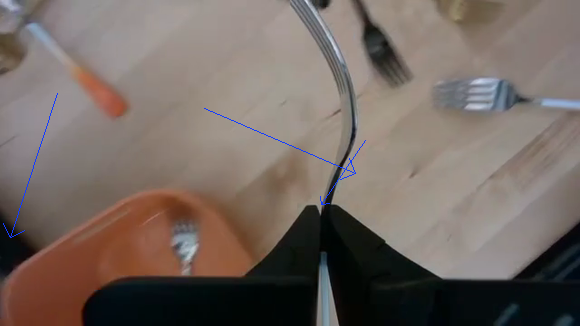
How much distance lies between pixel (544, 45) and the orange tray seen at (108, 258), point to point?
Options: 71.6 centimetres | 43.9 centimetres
43.9 centimetres

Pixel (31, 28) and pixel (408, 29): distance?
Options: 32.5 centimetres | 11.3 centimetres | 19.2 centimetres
32.5 centimetres

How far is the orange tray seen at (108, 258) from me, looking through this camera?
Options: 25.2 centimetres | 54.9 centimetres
25.2 centimetres

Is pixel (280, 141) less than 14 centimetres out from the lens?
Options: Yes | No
No

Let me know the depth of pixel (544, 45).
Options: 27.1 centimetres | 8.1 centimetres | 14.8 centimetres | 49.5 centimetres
27.1 centimetres

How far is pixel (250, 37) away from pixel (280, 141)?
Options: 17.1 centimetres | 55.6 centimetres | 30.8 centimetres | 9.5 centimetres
9.5 centimetres

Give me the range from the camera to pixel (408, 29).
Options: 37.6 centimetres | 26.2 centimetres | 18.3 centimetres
26.2 centimetres

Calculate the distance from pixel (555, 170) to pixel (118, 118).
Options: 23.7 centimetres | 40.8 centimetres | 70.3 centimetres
40.8 centimetres

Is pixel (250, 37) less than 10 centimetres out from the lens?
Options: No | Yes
No

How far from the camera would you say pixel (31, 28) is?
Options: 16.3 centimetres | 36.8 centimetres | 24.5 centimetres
24.5 centimetres

